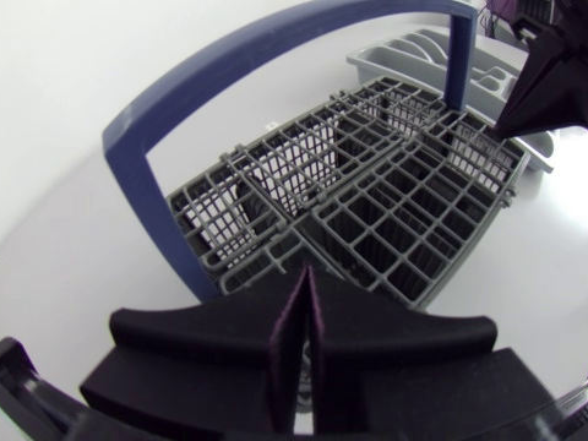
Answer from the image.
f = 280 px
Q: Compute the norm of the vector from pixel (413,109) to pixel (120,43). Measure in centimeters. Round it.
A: 52 centimeters.
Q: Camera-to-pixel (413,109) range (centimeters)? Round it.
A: 18 centimeters.
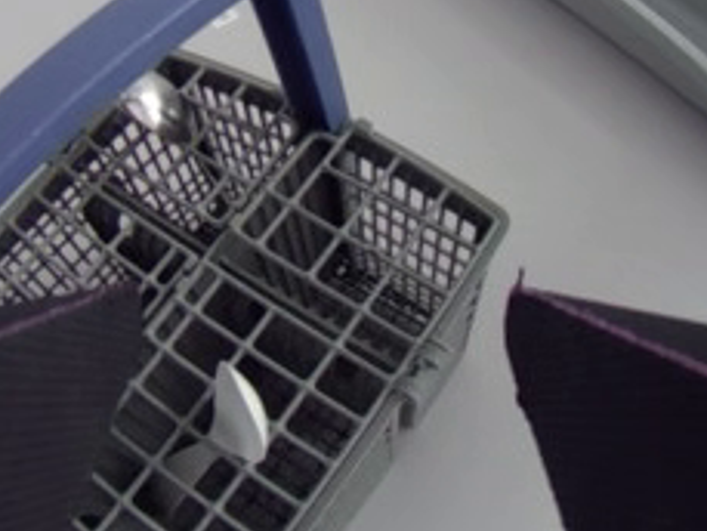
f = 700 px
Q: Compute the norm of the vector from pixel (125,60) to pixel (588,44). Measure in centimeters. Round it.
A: 34 centimeters.
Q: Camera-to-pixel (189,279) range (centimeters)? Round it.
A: 21 centimeters.
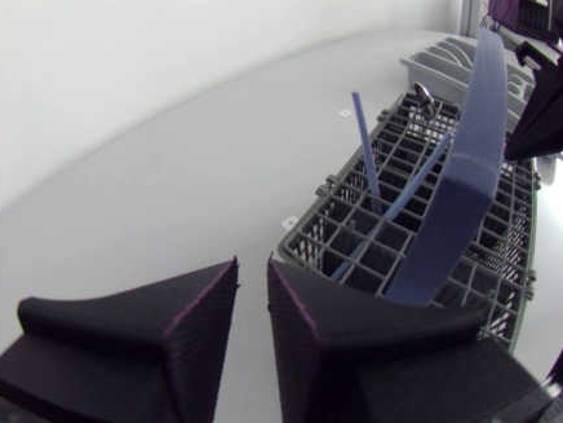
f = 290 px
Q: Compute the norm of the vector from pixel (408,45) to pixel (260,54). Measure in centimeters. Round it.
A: 41 centimeters.
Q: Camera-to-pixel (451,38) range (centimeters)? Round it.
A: 55 centimeters.
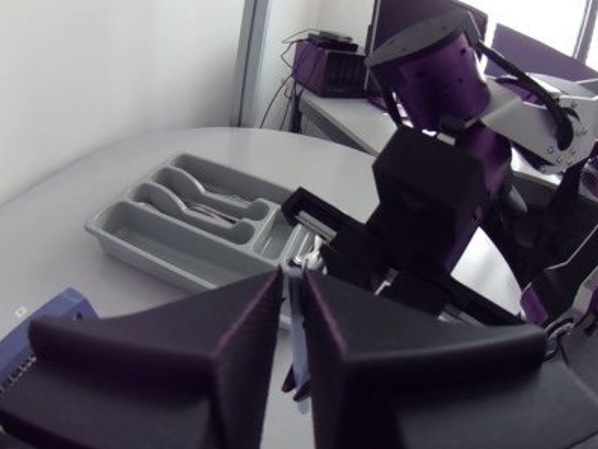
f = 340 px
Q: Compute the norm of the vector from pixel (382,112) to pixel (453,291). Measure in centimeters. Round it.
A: 125 centimeters.
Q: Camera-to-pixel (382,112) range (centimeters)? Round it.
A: 129 centimeters.
